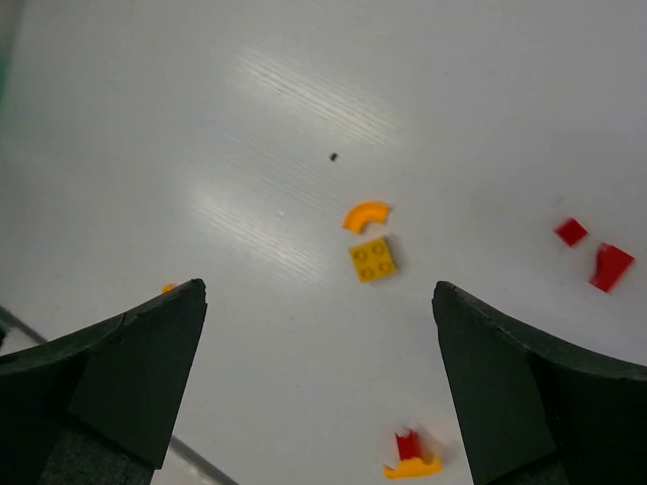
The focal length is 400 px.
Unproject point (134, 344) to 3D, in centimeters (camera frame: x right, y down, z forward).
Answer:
(-4.9, 2.6, 9.9)

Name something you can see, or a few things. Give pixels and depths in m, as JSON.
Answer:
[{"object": "yellow square", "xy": [372, 259], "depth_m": 0.336}]

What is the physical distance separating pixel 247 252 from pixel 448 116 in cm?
22.0

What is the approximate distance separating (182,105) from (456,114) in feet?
0.853

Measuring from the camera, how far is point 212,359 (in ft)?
1.346

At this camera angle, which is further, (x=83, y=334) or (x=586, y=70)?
(x=586, y=70)

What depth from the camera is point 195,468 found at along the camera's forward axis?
0.428 meters

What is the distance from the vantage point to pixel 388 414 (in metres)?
0.364

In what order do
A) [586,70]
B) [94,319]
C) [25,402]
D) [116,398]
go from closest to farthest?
[25,402] → [116,398] → [586,70] → [94,319]

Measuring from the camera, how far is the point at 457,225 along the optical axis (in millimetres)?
332

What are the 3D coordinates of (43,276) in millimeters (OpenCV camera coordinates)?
(-339, 42, 463)

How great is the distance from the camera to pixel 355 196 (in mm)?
353

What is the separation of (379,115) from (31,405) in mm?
319

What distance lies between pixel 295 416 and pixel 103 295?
0.252m

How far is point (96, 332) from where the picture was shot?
3.72 inches

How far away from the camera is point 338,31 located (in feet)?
1.121

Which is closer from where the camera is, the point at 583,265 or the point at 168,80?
the point at 583,265

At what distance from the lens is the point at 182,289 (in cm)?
13.3
